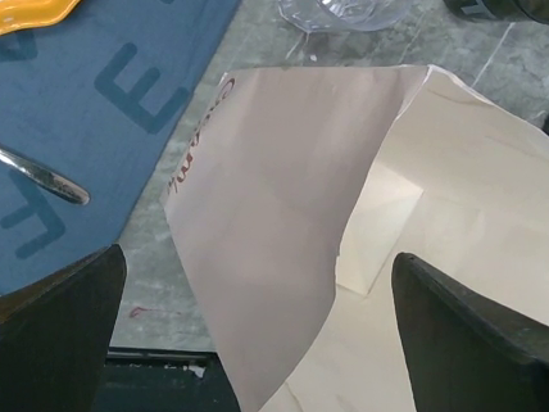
[request] i need the depth for the surface at <475, 23>
Round it. Reply in plain English.
[reply] Roughly 44 cm from the viewpoint.
[request] For the surface at <438, 330> and the surface at <271, 327>, which is farther from the camera? Reply in plain English.
[reply] It's the surface at <271, 327>.
[request] Which one is farther, camera-wise: the surface at <186, 408> or the surface at <72, 195>? Reply in plain English.
[reply] the surface at <186, 408>
[request] the depth at the surface at <250, 137>? Round it. Reply in plain English.
[reply] That's 25 cm.
